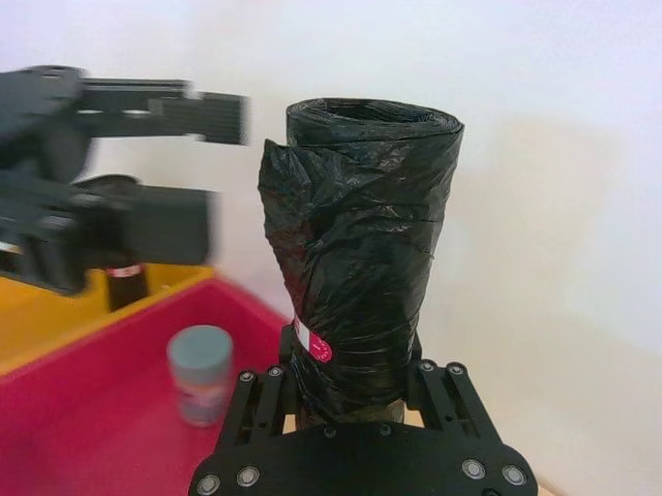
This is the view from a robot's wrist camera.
**How far away does point (511, 278) sit from the point where this was shot? (Unit: millimeters) A rough figure will do. Answer in JSON.**
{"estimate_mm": 247}

**Which is the closer of the two, the roll at (361, 238) or point (619, 270)? Answer in JSON.**
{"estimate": "roll at (361, 238)"}

**Measured from the camera, is point (625, 311) farther than point (326, 370)? Answer in JSON.**
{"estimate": true}

